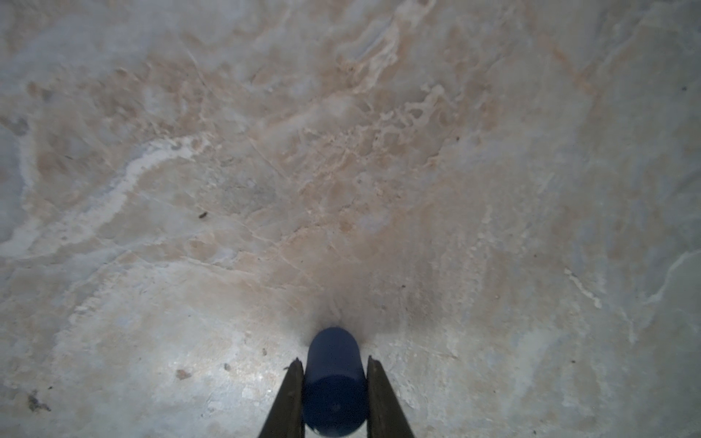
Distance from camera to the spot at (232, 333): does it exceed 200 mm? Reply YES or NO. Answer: NO
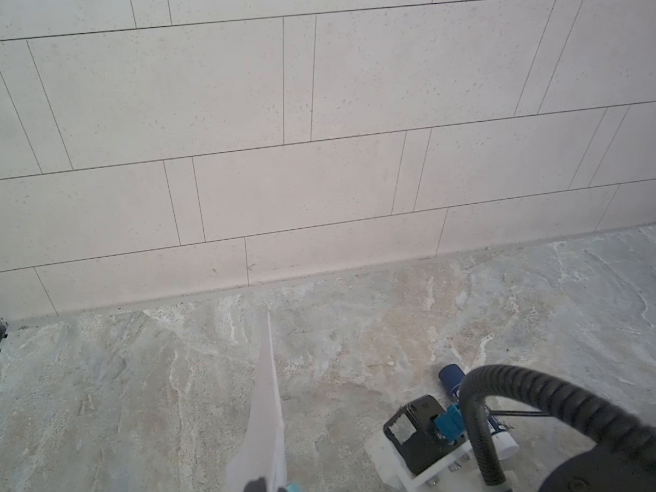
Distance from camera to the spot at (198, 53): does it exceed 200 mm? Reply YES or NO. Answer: YES
